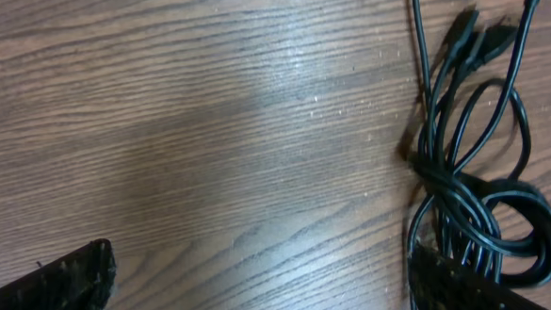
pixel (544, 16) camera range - 8.6 inches
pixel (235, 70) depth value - 8.0 inches
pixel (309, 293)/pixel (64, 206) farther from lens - pixel (309, 293)
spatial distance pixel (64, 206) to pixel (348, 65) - 8.7 inches
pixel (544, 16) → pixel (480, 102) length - 2.8 inches
